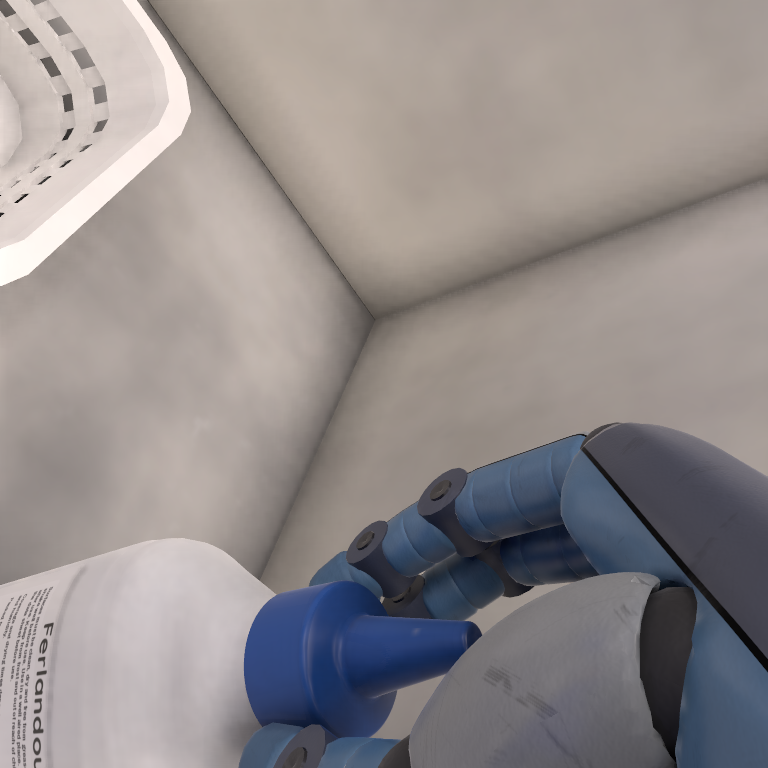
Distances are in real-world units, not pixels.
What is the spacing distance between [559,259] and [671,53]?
0.119m

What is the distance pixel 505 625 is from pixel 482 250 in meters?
0.364

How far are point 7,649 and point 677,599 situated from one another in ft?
0.533

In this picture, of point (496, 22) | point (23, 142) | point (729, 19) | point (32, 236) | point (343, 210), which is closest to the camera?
point (32, 236)

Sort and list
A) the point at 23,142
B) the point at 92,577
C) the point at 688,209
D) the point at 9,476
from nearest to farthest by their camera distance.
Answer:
the point at 92,577 → the point at 9,476 → the point at 23,142 → the point at 688,209

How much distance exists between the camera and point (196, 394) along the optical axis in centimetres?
34.1

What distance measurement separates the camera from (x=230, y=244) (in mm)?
388

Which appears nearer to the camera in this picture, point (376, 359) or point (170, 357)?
point (170, 357)

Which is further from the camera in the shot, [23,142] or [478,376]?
[478,376]

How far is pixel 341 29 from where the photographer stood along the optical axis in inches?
14.30

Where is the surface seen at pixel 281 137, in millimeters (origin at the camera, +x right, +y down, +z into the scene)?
(-60, -144, 413)

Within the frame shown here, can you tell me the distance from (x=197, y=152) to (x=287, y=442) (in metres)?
0.165

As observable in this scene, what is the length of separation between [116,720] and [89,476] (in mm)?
157

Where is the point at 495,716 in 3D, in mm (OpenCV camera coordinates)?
(12, 37, 78)

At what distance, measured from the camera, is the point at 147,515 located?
0.302 metres

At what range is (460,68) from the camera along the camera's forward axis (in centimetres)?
36.1

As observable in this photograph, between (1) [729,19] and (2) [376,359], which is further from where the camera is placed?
(2) [376,359]

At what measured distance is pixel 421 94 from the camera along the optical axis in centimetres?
37.5

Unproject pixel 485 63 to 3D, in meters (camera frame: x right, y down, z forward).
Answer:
(0.051, -0.161, 0.356)

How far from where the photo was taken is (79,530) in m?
0.275

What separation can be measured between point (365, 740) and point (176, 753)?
5.4 cm

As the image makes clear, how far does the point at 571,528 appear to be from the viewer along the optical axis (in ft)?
0.338

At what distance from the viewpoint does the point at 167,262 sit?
34.7 cm
